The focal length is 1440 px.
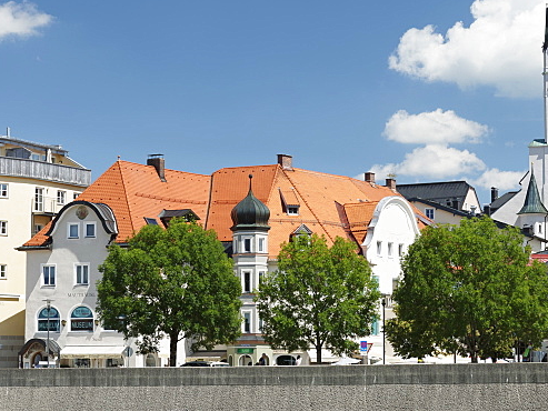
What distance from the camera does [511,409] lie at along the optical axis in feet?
199

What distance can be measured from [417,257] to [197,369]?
15791 mm

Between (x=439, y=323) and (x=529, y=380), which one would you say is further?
(x=439, y=323)

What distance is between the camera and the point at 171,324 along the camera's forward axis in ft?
263

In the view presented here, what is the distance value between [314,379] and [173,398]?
22.5 ft

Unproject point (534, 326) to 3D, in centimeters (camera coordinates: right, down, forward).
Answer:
(1350, 627, 7424)

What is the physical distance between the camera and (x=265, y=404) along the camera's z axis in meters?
64.9

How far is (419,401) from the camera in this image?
62.2 m

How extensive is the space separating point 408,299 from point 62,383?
745 inches

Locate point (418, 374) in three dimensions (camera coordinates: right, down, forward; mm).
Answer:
(6286, 7378, 62396)

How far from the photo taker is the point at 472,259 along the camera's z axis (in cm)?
7485

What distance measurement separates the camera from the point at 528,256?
78146 mm

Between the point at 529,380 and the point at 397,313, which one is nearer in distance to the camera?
the point at 529,380

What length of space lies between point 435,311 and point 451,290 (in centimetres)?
144

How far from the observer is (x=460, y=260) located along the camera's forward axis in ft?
246

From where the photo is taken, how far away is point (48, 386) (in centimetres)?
6883

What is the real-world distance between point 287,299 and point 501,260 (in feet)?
40.7

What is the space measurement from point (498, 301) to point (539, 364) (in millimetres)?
13180

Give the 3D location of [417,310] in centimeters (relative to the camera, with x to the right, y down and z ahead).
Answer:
(753, 552, 7535)

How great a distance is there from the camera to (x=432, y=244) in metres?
76.4

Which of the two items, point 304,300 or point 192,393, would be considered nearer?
point 192,393
